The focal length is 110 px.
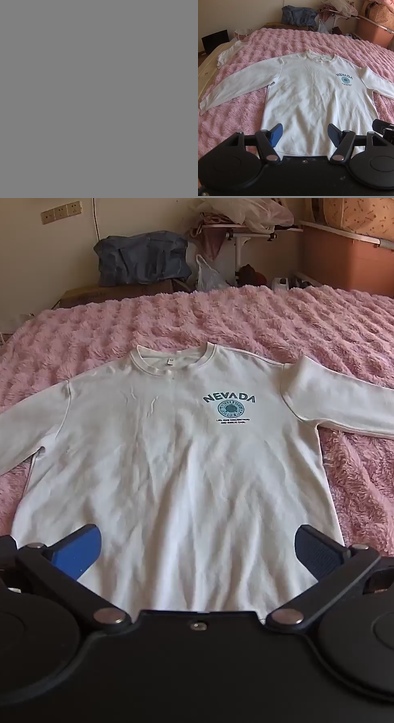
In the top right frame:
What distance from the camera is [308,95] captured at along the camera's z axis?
18.58 inches

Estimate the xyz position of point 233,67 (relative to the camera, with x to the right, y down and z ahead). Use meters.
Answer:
(-0.356, -0.169, 0.549)

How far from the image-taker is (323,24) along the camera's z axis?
1453 mm

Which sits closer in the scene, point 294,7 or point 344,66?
point 344,66

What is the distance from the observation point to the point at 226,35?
149.5 centimetres

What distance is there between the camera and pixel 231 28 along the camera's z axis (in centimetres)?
147.1

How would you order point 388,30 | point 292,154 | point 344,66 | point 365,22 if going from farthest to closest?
point 365,22 > point 388,30 > point 344,66 > point 292,154

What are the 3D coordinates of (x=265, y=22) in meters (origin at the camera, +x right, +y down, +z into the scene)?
(-0.527, -1.241, 1.509)

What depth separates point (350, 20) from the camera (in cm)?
136.3

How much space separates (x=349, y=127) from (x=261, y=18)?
1941mm

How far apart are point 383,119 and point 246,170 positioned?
56.3 centimetres

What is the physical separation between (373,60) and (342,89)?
19.72 inches

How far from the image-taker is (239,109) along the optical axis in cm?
40.6

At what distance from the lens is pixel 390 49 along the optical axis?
3.712 feet

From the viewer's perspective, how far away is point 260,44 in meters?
0.699

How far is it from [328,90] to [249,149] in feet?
1.317

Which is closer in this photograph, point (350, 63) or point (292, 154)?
point (292, 154)

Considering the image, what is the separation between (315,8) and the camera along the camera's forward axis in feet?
4.323

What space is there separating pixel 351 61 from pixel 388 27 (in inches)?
45.53

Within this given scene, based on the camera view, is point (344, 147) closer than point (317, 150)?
Yes

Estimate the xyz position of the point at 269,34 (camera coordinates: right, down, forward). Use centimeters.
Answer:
(-23.1, -52.4, 81.3)

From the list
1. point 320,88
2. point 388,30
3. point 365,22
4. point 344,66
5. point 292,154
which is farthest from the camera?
point 365,22

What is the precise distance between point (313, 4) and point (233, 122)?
72.67 inches
